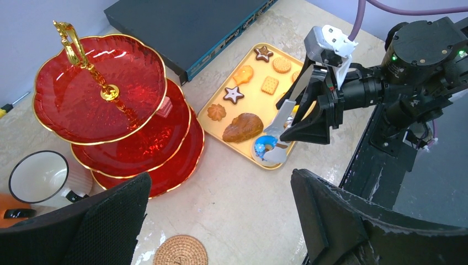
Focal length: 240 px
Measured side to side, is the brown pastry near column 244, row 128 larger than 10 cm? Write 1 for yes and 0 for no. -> 0
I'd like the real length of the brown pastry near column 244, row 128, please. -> Approximately 9.5 cm.
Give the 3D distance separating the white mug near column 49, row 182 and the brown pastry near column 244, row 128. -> Approximately 41.2 cm.
